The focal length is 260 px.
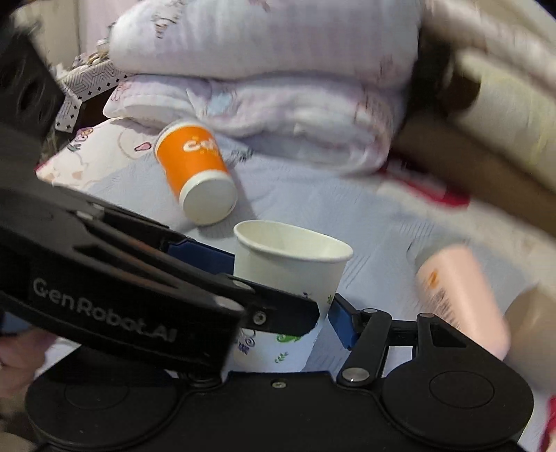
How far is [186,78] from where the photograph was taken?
39.8cm

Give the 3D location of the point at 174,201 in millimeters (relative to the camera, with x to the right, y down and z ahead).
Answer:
(-127, -50, 301)

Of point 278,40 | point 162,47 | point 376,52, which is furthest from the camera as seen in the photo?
point 162,47

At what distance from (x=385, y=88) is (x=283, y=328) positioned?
400 millimetres

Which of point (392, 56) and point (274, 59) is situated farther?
point (274, 59)

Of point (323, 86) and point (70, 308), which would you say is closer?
point (70, 308)

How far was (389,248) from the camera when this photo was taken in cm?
25.7

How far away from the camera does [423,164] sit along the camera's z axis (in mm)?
384

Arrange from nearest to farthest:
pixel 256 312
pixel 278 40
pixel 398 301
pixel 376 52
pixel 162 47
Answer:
pixel 256 312, pixel 398 301, pixel 376 52, pixel 278 40, pixel 162 47

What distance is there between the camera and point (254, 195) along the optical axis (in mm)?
311

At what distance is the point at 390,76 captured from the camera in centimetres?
28.9

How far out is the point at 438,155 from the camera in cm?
34.7

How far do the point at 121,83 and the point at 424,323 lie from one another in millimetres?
696

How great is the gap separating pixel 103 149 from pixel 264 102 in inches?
14.32

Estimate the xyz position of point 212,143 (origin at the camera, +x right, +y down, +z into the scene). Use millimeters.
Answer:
(-76, -116, 285)

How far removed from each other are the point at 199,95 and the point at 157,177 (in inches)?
7.32

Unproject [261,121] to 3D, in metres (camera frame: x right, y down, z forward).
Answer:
(-0.023, -0.178, 0.354)

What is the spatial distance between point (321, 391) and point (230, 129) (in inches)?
16.11

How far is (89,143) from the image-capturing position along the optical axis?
0.460 metres

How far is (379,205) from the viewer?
0.301 meters

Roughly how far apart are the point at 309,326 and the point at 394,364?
0.366ft

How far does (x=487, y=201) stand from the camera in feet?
1.130

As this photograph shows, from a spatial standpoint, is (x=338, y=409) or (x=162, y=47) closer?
(x=338, y=409)
